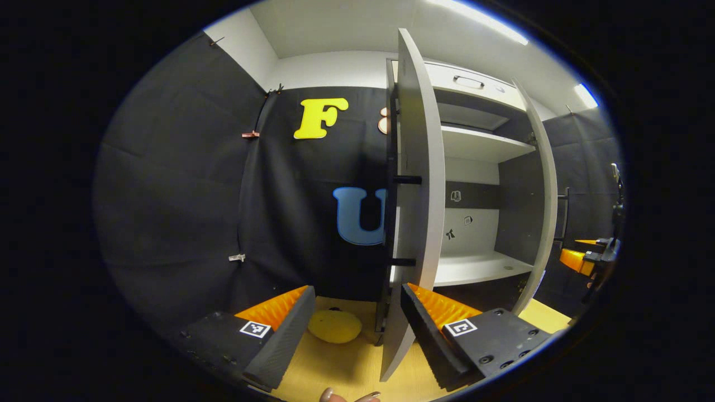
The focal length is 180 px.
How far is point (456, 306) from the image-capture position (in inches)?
3.45

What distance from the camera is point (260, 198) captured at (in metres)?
0.810

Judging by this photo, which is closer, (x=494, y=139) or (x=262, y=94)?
(x=494, y=139)

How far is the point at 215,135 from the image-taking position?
20.23 inches

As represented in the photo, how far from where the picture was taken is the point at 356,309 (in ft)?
2.454

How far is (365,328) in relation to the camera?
58.8 cm

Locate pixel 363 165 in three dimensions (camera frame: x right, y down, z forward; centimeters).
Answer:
(3.6, -21.8, 89.0)

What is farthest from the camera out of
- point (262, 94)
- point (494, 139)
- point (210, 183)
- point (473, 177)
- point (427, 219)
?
point (262, 94)

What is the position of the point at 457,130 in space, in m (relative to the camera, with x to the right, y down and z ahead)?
(0.282, -0.231, 0.403)

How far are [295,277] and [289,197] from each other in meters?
0.483

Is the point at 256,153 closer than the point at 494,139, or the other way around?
the point at 494,139

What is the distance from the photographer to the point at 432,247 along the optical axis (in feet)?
0.480

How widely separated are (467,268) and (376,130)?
2.786ft

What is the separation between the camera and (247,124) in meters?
0.708

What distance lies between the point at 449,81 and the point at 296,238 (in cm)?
100.3

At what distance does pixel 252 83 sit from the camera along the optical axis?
63.0 centimetres

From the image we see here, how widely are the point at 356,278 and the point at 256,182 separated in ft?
2.534
